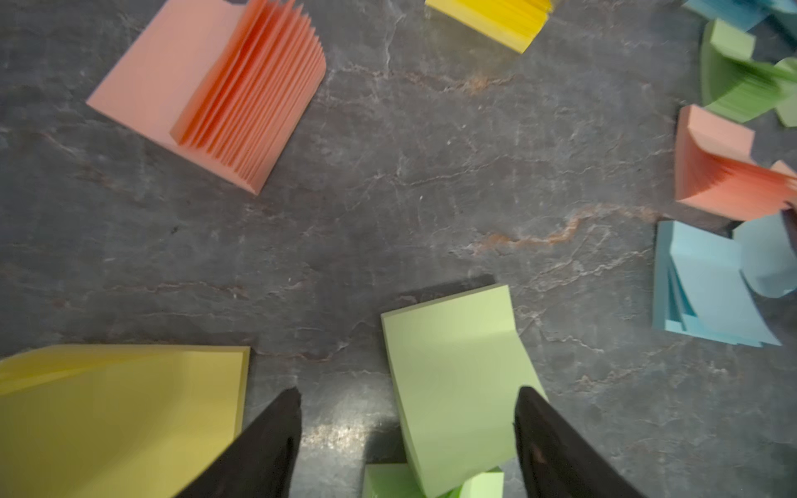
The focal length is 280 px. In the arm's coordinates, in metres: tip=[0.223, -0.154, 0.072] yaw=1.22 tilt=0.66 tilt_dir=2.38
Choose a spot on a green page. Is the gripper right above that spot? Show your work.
Green page: pixel (460, 365)
Where the gripper would land: (369, 359)
Error right in the image ~ 0.045 m
Error up in the image ~ -0.002 m
Image right, in the arm's axes = (cos(yaw), sin(yaw)) = (cos(1.22), sin(1.22)) = (0.344, 0.939)
Image up, in the arm's axes = (-sin(yaw), cos(yaw)) = (-0.939, 0.344)
Move = error right * image right + error up * image up = 0.045 * (0.344, 0.939) + (-0.002) * (-0.939, 0.344) = (0.017, 0.042) m
Goal = tip + move = (0.223, -0.154) + (0.017, 0.042) = (0.240, -0.112) m
Distance to move = sqrt(0.017**2 + 0.042**2) = 0.045 m
Lined up (within 0.02 m)? 0.045 >= 0.02, so no
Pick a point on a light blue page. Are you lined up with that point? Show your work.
Light blue page: pixel (707, 256)
Where the gripper would land: (369, 359)
Error right in the image ~ 0.252 m
Error up in the image ~ 0.057 m
Image right, in the arm's axes = (cos(yaw), sin(yaw)) = (cos(1.22), sin(1.22)) = (0.344, 0.939)
Image up, in the arm's axes = (-sin(yaw), cos(yaw)) = (-0.939, 0.344)
Move = error right * image right + error up * image up = 0.252 * (0.344, 0.939) + 0.057 * (-0.939, 0.344) = (0.033, 0.256) m
Goal = tip + move = (0.223, -0.154) + (0.033, 0.256) = (0.256, 0.102) m
Distance to move = sqrt(0.033**2 + 0.256**2) = 0.258 m
Lined up (within 0.02 m)? 0.258 >= 0.02, so no
